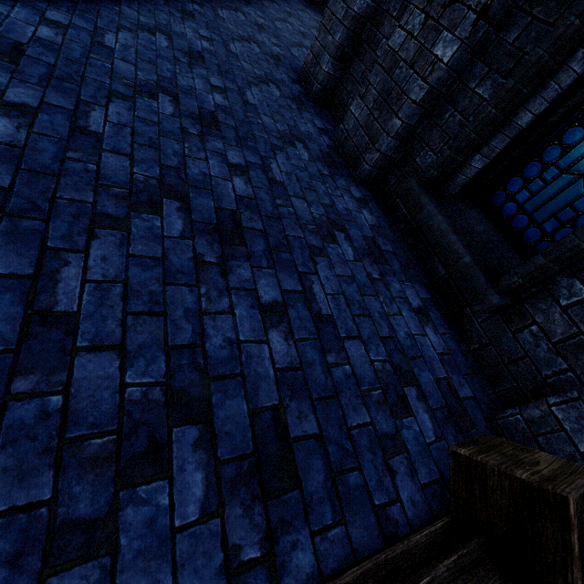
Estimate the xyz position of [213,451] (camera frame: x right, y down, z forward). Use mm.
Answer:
(-350, 706, 1295)

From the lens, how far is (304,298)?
2.09 metres

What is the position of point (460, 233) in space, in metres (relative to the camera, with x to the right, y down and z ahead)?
(1.50, -0.53, 2.61)

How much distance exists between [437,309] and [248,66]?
430 centimetres

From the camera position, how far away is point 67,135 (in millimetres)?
1959

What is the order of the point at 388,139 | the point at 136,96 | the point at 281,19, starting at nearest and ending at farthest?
the point at 136,96, the point at 388,139, the point at 281,19

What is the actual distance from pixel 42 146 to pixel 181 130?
1098 mm

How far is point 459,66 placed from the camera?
9.18ft

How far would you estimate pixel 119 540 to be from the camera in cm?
101

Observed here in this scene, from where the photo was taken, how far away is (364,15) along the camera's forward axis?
3980 millimetres

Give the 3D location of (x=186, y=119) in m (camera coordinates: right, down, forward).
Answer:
(-0.99, -1.62, 2.73)

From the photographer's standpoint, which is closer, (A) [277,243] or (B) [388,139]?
(A) [277,243]

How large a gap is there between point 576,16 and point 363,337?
255 cm

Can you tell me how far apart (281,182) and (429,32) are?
2.06m

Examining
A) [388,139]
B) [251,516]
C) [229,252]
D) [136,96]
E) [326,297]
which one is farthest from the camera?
[388,139]

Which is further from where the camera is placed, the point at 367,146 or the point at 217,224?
the point at 367,146

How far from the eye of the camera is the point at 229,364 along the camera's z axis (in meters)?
1.56

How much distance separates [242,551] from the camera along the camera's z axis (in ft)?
3.76

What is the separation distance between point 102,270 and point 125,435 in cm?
84

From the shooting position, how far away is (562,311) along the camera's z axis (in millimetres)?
2119

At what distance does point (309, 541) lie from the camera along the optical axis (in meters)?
1.27

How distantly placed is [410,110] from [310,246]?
1.95 meters

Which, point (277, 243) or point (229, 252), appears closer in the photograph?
point (229, 252)
